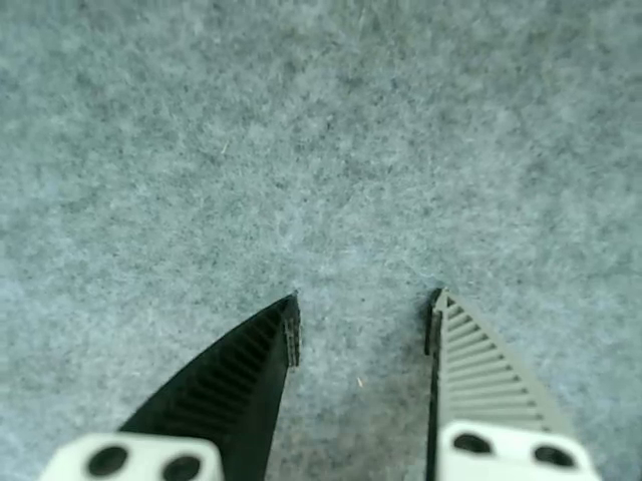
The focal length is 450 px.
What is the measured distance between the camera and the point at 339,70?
0.135 metres

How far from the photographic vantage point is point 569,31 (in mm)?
131

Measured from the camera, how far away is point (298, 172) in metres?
0.143

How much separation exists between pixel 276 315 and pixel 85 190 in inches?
2.99

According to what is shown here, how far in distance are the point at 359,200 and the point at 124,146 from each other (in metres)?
0.075

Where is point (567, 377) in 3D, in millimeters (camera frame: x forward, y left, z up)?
(157, -86, -48)

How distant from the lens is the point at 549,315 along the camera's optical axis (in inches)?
5.96

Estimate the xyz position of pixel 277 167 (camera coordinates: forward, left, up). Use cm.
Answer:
(14.3, 1.3, 2.2)

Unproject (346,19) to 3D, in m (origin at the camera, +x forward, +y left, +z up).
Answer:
(0.133, -0.008, 0.064)

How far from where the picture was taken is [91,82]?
0.137m

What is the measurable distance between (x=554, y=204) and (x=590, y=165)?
0.051ft

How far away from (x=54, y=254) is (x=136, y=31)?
7.6 cm

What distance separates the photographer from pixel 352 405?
0.162 m

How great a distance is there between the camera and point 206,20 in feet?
0.437

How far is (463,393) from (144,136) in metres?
0.116

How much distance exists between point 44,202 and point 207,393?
0.096m

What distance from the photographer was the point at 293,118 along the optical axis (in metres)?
0.139

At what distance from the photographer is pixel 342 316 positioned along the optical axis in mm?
154
